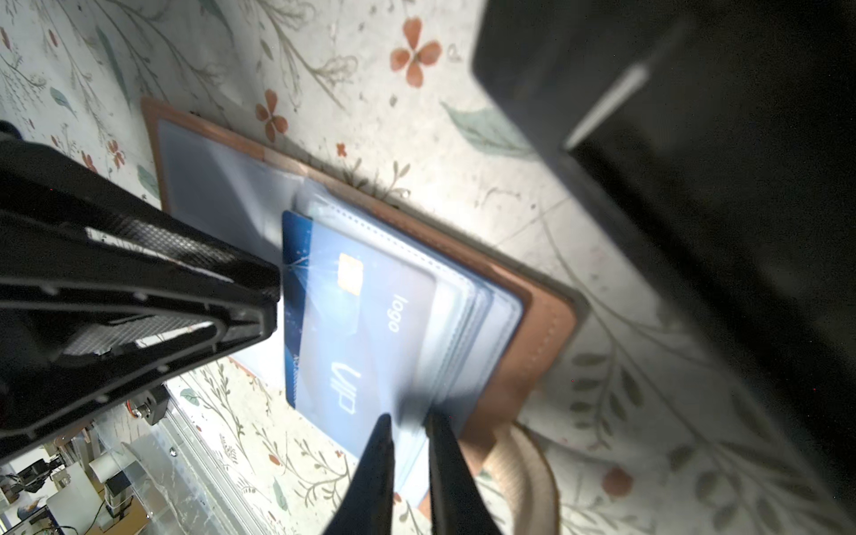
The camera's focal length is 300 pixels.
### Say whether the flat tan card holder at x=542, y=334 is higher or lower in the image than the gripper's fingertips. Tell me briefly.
The flat tan card holder at x=542, y=334 is higher in the image.

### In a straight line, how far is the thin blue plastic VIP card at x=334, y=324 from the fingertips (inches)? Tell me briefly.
My estimate: 1.7 in.

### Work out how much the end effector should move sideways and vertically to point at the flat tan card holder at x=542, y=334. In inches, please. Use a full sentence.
Move the gripper 1.2 in to the right and 1.6 in up.

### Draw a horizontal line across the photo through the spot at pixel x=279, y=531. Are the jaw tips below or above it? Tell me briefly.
In the photo, the jaw tips are above the spot at pixel x=279, y=531.

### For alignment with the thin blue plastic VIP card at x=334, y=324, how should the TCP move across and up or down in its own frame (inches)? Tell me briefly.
Go 1.1 in to the left and 1.0 in up.

